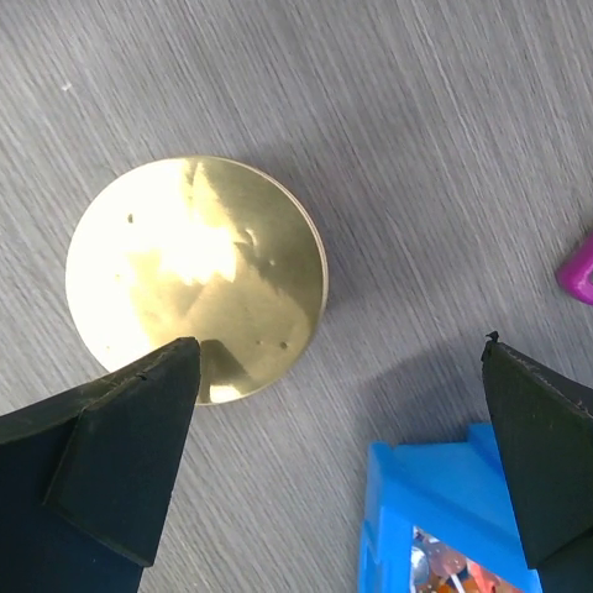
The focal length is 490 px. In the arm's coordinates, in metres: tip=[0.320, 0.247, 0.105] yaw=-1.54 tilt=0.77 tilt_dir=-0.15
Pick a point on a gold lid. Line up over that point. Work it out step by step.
Gold lid: at (194, 246)
Where the gripper would land: (310, 312)
Gap right in the picture: about -0.044 m
Gap up in the picture: about 0.032 m
Picture right, in the arm's axes = (cos(yaw), sin(yaw)) = (cos(-1.54), sin(-1.54)) = (0.031, -1.000)
Picture up, in the arm's axes = (-sin(yaw), cos(yaw)) = (1.000, 0.031)
Move = gap right * picture right + gap up * picture up = -0.044 * (0.031, -1.000) + 0.032 * (1.000, 0.031) = (0.031, 0.045) m
New position = tip + move = (0.320, 0.247) + (0.031, 0.045) = (0.351, 0.292) m
Length of the move = sqrt(0.031^2 + 0.045^2) = 0.055 m
Already lined up (within 0.02 m)? 0.055 >= 0.02, so no
